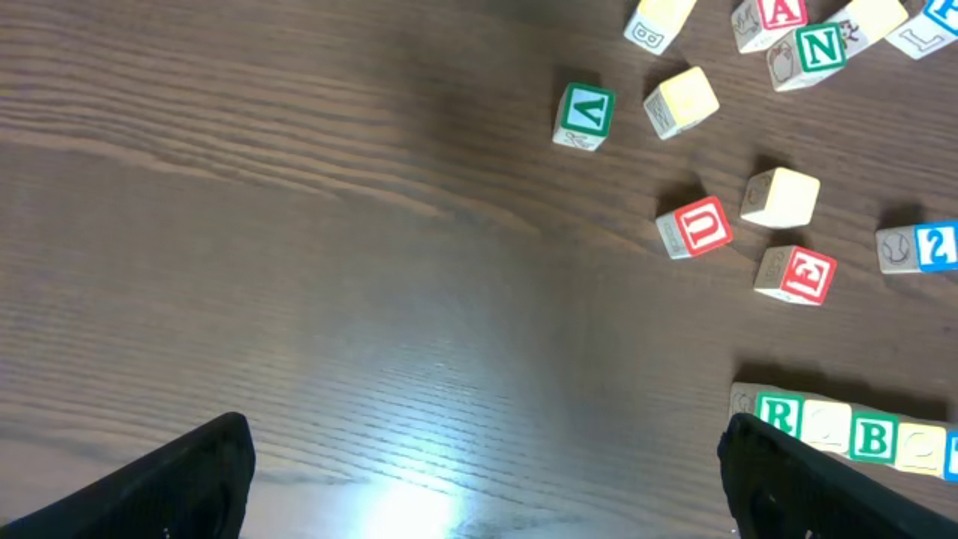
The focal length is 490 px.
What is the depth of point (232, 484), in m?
0.09
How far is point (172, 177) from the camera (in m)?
0.32
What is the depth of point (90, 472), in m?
0.31
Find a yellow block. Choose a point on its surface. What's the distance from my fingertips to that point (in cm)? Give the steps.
Where the fingertips would meet: at (477, 443), depth ≈ 9.5 cm
Yellow block: at (919, 455), depth ≈ 29.7 cm
Ahead = object depth − fingertip depth = 29.7 − 9.5 = 20.2 cm
Right of the fingertips ≈ 27.0 cm
Down from the fingertips ≈ 8.0 cm
Distance = √(ahead² + right² + down²) = √(20.2² + 27.0² + 8.0²) = 34.7 cm
